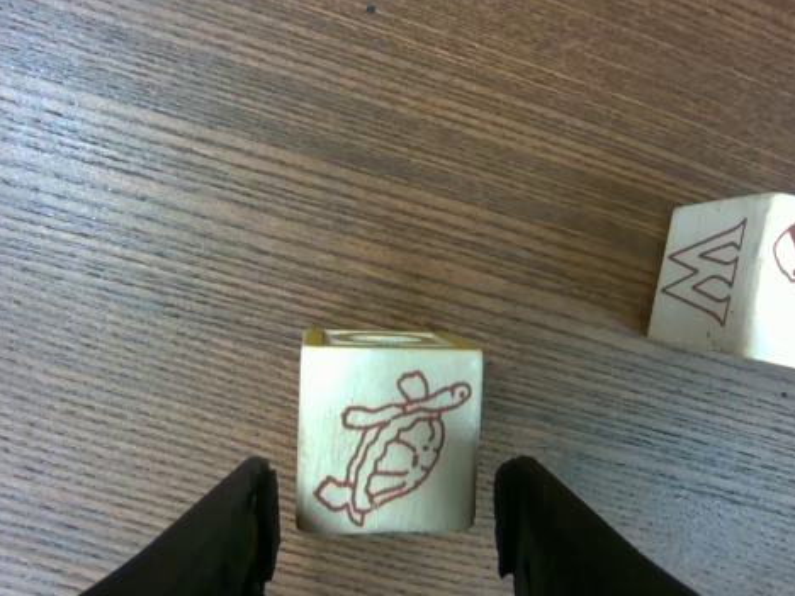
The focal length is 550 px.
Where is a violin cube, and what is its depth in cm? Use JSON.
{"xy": [780, 262], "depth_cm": 9.9}
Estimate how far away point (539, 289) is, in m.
0.125
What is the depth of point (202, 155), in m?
0.114
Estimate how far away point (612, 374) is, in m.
0.128
